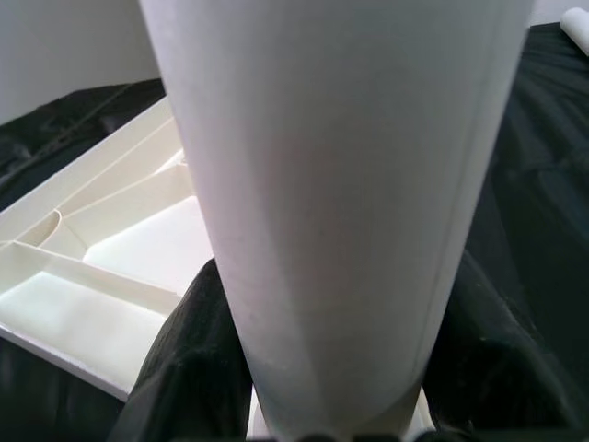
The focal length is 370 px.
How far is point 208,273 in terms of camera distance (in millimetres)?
72

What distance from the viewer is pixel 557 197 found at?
277 mm

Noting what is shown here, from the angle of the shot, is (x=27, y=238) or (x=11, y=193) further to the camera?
(x=11, y=193)

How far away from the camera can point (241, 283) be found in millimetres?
55

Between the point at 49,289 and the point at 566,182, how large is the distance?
38.9 centimetres

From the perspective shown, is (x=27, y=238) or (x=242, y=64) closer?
(x=242, y=64)

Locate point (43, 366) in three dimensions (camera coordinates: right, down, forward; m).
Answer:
(-0.152, 0.091, 0.224)

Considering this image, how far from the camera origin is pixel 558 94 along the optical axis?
1.282ft

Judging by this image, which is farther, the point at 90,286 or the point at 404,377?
the point at 90,286

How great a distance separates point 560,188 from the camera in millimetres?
283

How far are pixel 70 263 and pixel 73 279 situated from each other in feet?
0.046

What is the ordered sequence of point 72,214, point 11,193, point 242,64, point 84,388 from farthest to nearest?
point 11,193 → point 72,214 → point 84,388 → point 242,64

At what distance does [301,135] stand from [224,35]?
1.5 cm

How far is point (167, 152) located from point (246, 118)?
0.368 meters

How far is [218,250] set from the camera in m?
0.057

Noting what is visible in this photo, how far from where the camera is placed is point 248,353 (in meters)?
0.062

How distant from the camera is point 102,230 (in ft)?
0.990

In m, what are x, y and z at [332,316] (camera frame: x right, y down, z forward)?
(0.005, 0.014, 0.053)

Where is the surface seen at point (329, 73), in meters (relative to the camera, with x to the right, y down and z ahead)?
(0.004, -0.016, 0.042)

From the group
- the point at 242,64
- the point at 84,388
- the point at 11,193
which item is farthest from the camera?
the point at 11,193

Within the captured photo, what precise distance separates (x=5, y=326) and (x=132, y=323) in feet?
0.247

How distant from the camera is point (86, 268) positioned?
249 mm
